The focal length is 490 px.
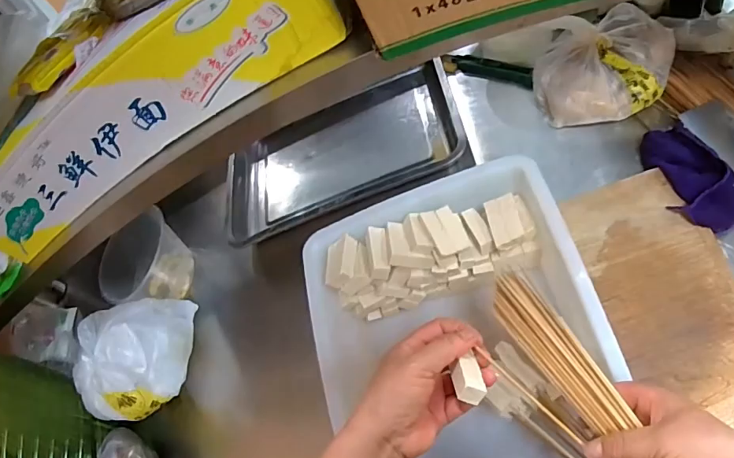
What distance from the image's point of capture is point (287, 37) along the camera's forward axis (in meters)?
0.41

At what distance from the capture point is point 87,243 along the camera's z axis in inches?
23.05

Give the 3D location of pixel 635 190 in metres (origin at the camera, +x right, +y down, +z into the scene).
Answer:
(0.322, -0.054, 0.526)

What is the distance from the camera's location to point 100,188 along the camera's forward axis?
1.576 ft

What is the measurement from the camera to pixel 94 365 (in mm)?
579

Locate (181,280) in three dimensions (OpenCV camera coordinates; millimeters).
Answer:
(-317, 74, 770)

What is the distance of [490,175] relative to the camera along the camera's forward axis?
508mm

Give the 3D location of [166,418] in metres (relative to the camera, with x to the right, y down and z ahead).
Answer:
(-0.343, 0.280, 0.698)

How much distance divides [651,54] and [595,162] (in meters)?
0.19

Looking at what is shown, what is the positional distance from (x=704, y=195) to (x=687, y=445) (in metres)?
0.36

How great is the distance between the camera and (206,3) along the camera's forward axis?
359 millimetres

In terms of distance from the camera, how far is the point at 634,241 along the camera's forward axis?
0.50 metres

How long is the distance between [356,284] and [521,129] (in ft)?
1.19

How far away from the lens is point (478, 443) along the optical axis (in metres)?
0.46

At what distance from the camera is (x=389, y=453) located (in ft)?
1.01

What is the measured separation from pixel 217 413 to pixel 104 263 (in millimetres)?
321
